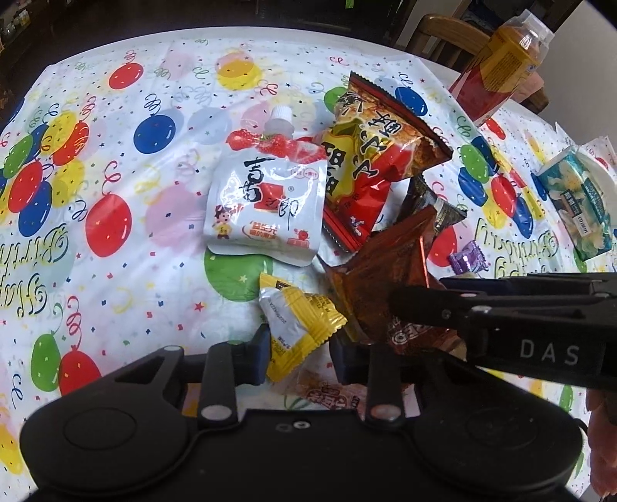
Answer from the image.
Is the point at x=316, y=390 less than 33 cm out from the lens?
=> Yes.
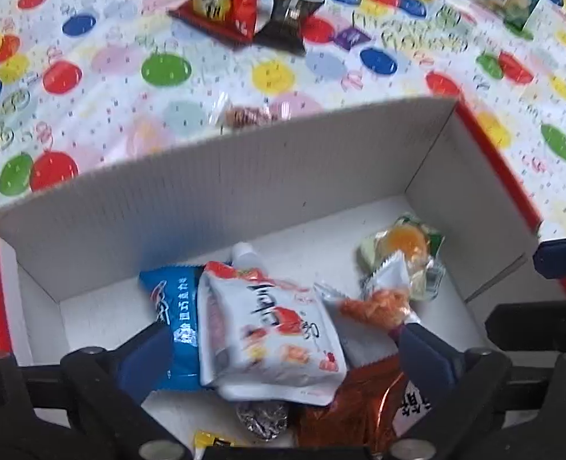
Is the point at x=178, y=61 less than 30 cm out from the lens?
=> No.
